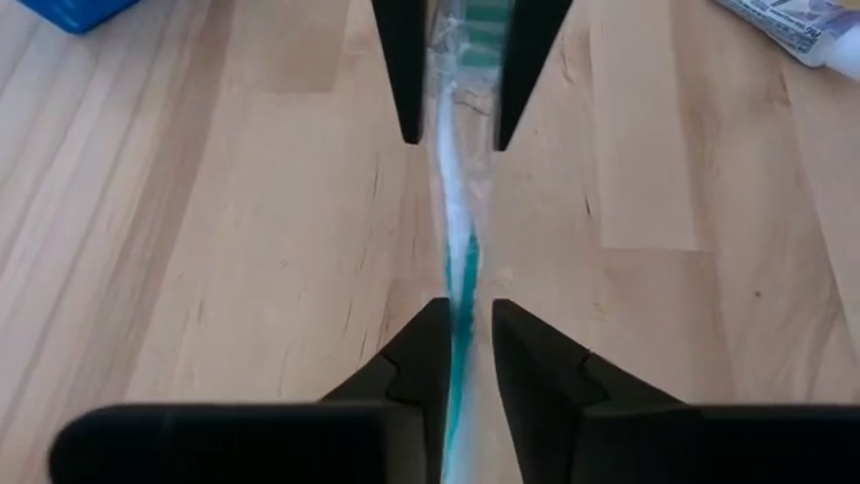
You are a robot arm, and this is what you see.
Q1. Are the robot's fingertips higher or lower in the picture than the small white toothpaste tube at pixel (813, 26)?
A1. Lower.

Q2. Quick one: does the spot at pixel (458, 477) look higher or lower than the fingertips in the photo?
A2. Lower.

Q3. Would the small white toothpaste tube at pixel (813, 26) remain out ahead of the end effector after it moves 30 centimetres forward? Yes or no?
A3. No.

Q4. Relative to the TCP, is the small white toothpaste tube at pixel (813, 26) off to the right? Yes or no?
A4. Yes.

